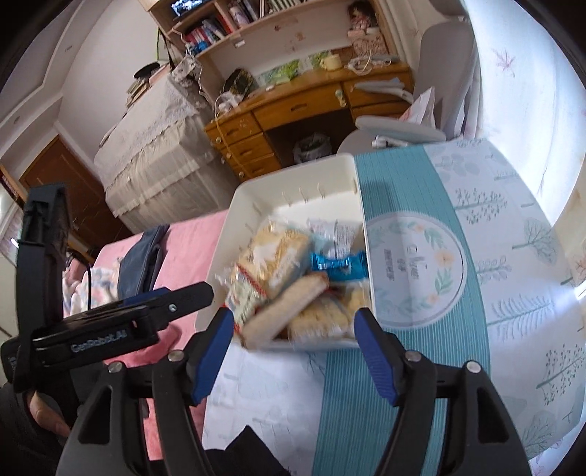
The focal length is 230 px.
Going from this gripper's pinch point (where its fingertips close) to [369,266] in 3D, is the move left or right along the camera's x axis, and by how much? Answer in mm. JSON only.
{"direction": "right", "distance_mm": 81}

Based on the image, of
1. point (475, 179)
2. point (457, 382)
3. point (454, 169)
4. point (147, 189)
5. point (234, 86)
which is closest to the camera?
point (457, 382)

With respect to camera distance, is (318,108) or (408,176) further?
(318,108)

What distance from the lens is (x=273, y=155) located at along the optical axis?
1.240 m

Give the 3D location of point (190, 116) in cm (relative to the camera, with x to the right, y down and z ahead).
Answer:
(-66.7, -87.3, 114.0)

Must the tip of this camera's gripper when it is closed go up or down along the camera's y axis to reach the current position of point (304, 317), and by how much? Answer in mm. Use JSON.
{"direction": "down", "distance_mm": 31}

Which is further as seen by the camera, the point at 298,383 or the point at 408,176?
the point at 408,176

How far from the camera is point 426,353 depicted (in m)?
0.227

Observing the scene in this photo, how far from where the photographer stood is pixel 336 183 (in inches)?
16.46

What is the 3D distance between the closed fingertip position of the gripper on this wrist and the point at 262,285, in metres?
0.159

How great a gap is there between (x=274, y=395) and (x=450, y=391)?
0.276 metres

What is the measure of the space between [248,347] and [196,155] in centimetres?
135.8

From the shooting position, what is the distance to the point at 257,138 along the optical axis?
1.152 meters

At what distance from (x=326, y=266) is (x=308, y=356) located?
13.0cm

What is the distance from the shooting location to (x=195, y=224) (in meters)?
0.880

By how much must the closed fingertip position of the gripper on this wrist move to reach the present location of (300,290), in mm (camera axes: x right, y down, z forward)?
(6, 6, 118)

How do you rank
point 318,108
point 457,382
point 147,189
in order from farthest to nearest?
point 147,189 → point 318,108 → point 457,382

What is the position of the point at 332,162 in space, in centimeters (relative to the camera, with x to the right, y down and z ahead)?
(7.0, -16.4, 38.2)

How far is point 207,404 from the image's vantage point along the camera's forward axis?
0.977 ft

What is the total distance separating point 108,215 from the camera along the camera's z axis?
2368 mm

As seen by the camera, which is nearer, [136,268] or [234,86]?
[136,268]

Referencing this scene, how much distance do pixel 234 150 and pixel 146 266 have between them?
0.845 meters

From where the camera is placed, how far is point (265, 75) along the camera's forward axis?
3.962ft

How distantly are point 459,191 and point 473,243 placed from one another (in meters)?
0.118

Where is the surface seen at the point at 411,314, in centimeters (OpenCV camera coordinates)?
(15.7, 8.4, 26.4)

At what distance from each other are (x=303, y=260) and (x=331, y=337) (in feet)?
0.391

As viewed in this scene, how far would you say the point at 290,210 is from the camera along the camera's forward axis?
470 millimetres
